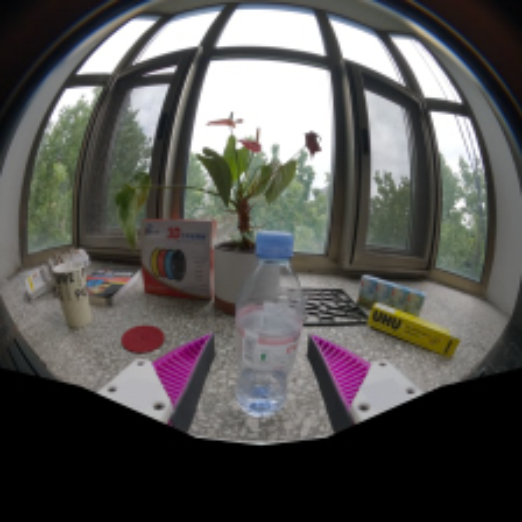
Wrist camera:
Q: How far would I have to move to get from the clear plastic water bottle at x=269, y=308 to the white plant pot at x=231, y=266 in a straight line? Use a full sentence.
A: Measured point to point, the clear plastic water bottle at x=269, y=308 and the white plant pot at x=231, y=266 are 11.3 inches apart.
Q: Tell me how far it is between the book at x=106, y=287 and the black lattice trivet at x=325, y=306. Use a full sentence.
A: The Euclidean distance from the book at x=106, y=287 to the black lattice trivet at x=325, y=306 measures 24.7 inches.
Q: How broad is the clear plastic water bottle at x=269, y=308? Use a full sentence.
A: The clear plastic water bottle at x=269, y=308 is roughly 2.2 inches across.
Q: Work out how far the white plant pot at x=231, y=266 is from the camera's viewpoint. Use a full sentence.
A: Judging by eye, the white plant pot at x=231, y=266 is 17.1 inches from the camera.
